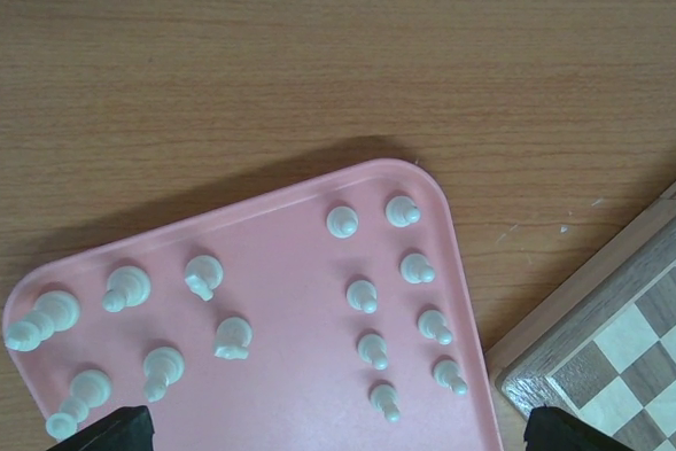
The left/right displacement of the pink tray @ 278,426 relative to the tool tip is 3.4 centimeters left.
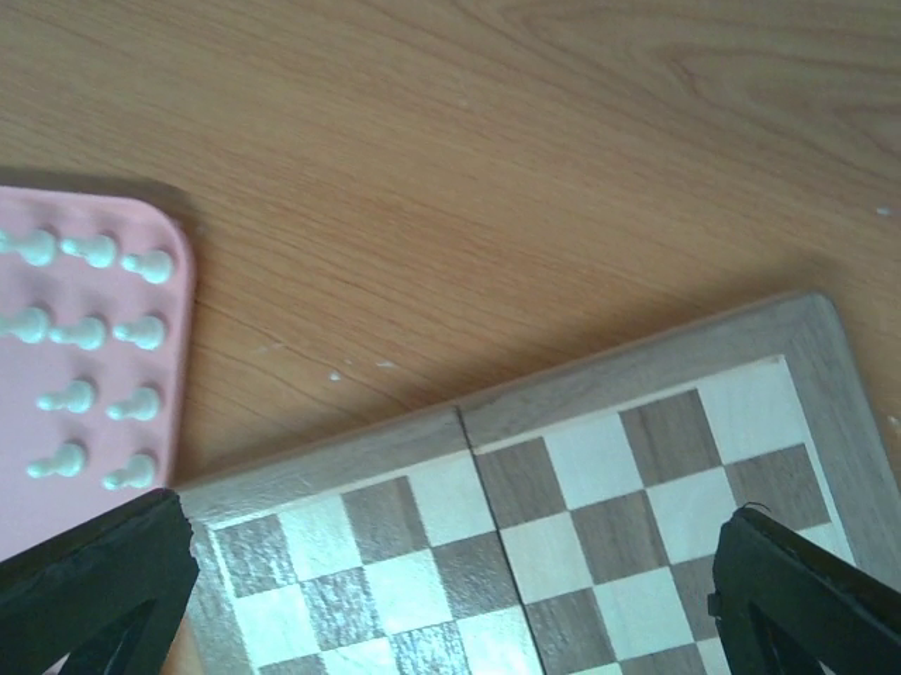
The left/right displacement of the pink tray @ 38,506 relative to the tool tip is 21.0 centimeters left.
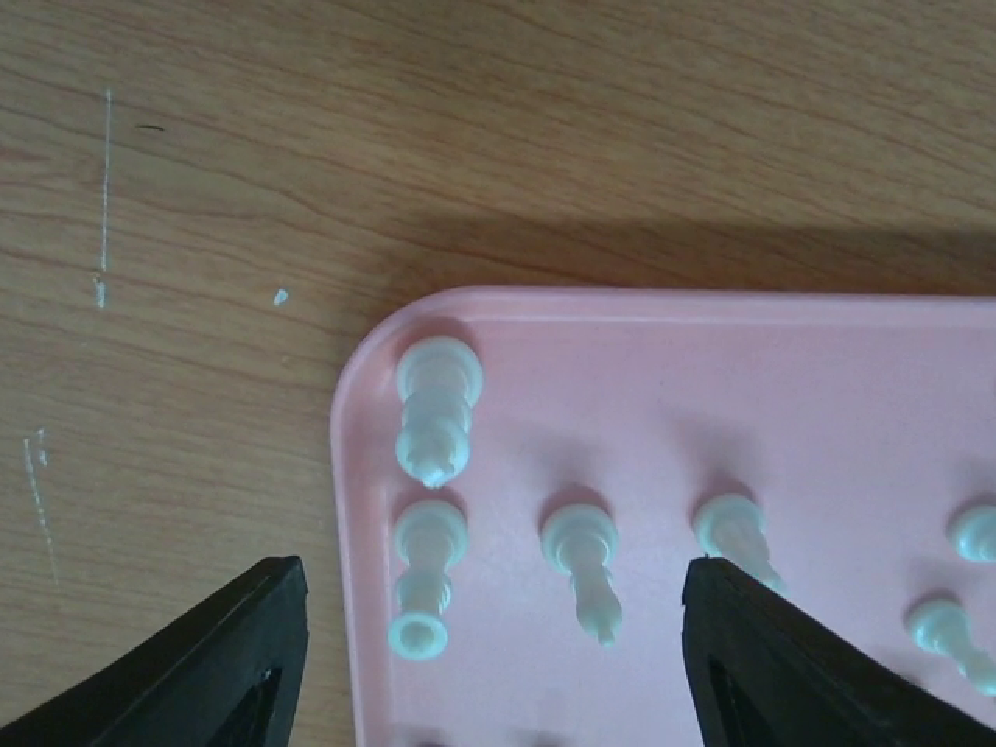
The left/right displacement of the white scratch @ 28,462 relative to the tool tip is 11.7 centimeters left.
